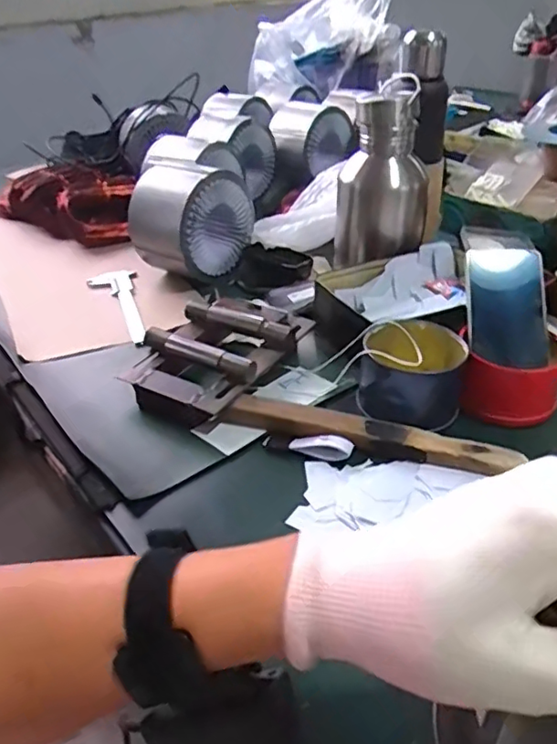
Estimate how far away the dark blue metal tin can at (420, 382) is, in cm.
57.3
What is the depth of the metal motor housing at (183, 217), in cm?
85.4
